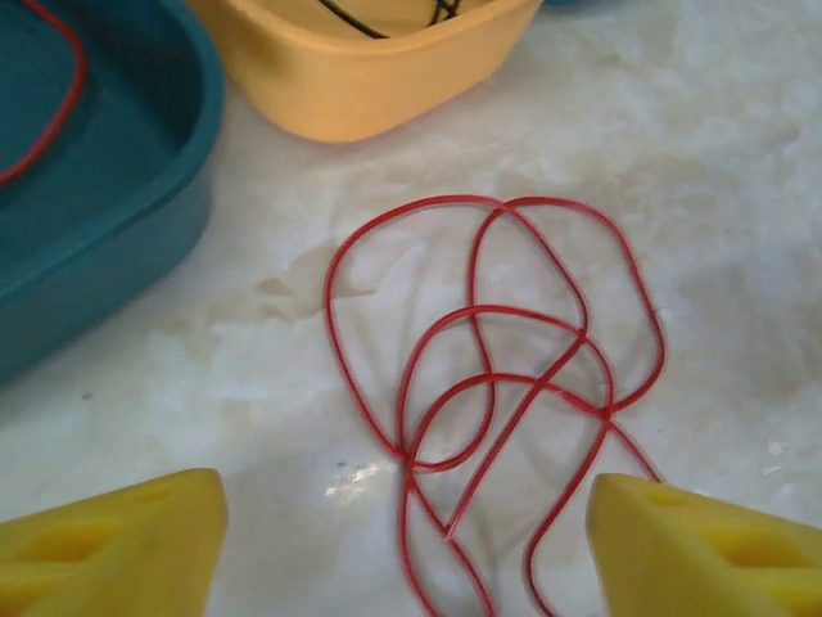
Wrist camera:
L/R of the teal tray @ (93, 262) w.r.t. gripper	Left
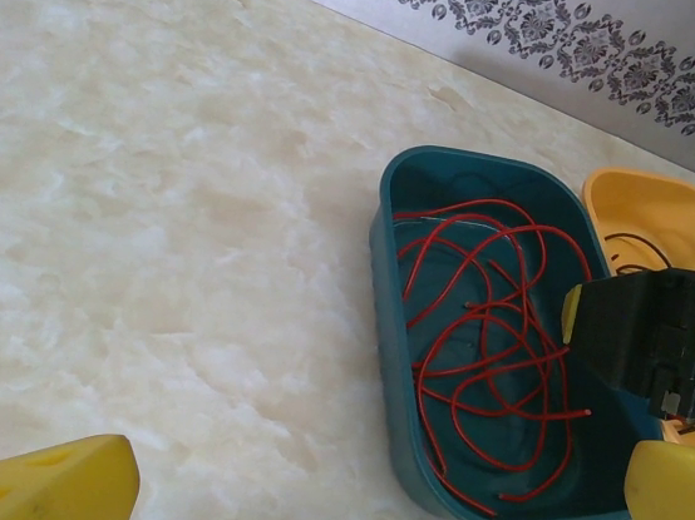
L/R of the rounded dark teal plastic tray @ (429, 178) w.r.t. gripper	Right
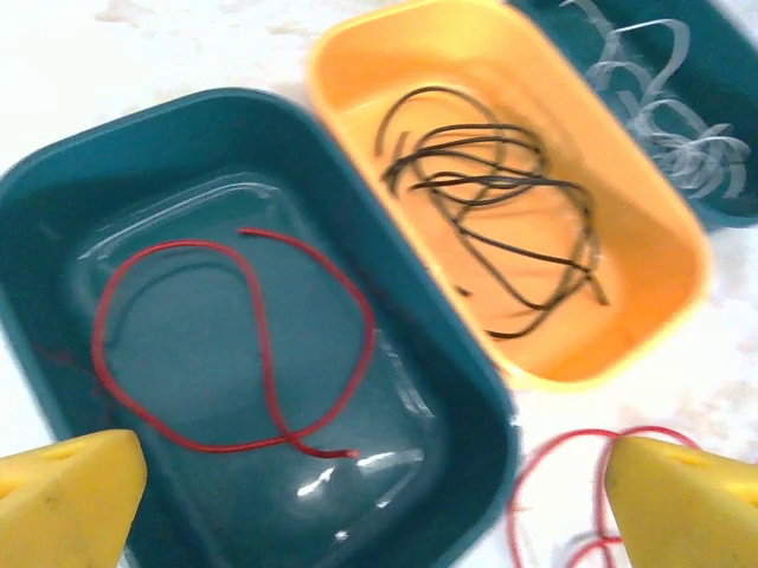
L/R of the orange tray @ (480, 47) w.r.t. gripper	Right
